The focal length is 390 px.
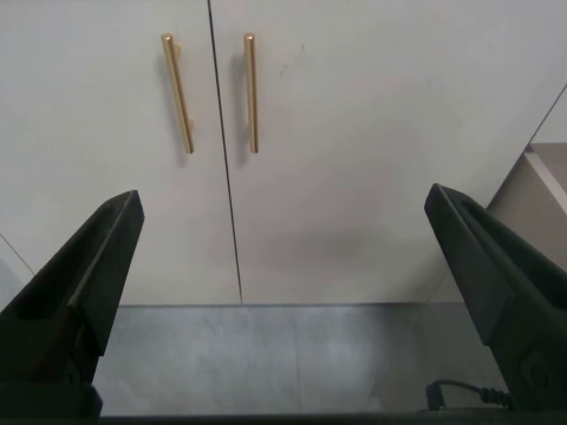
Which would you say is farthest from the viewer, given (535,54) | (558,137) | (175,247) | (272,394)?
(272,394)

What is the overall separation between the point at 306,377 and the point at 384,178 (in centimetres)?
48.1

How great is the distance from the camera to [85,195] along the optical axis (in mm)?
522

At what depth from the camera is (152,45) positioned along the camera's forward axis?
0.375 metres

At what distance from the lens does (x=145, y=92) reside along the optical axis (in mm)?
412

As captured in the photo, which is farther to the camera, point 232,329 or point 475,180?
point 232,329

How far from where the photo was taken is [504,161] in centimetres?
53.3

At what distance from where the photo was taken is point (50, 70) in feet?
1.261

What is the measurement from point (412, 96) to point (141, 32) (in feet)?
0.965

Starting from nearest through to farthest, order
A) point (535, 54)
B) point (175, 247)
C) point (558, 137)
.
1. point (535, 54)
2. point (558, 137)
3. point (175, 247)

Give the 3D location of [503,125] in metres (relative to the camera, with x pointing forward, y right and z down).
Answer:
(0.487, 0.264, -0.105)

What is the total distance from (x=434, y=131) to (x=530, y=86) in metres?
0.107

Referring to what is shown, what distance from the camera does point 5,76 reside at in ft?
1.263

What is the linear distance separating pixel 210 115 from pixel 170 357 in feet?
1.899

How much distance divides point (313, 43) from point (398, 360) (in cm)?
69.9

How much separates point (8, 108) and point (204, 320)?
1.938 feet

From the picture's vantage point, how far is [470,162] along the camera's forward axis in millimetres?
530

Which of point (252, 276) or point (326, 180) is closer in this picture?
point (326, 180)

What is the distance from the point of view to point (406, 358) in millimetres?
848

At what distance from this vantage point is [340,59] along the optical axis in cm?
40.3

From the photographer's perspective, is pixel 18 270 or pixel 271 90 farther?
pixel 18 270

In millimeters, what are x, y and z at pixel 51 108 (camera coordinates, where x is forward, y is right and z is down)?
(417, -260, -117)

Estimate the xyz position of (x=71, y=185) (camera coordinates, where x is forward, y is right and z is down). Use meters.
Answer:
(0.507, -0.288, -0.036)
